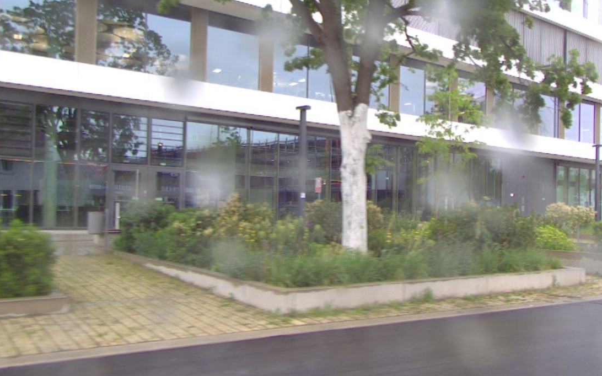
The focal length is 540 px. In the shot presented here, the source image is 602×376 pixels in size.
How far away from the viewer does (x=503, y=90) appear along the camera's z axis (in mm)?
12852

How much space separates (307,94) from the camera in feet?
85.9

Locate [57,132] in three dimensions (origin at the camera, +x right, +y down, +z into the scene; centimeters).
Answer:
(-1501, -328, 3326)

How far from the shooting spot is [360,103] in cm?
1129

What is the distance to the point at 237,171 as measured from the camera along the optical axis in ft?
113

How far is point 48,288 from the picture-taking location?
706 cm

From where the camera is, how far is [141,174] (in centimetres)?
2277

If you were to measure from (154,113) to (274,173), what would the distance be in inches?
253

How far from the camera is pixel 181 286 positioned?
27.8ft

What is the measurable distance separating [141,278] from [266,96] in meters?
16.8

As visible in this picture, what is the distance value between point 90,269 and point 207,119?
49.7ft

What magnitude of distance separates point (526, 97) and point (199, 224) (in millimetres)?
7907

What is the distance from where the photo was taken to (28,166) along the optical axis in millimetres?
51347

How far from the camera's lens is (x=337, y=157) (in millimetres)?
11219

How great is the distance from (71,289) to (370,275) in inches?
178

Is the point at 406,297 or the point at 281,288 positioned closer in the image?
the point at 281,288

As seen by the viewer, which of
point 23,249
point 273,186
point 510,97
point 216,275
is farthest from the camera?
point 273,186

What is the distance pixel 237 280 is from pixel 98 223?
640cm

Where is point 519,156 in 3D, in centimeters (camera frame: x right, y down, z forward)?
(1519, -211, 3810)

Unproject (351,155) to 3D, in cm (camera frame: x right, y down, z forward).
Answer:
(104, -66, 1130)

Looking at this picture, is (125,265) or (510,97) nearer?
(125,265)

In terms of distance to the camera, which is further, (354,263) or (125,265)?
(125,265)

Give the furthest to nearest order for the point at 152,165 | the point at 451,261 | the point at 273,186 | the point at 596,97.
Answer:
the point at 596,97, the point at 273,186, the point at 152,165, the point at 451,261
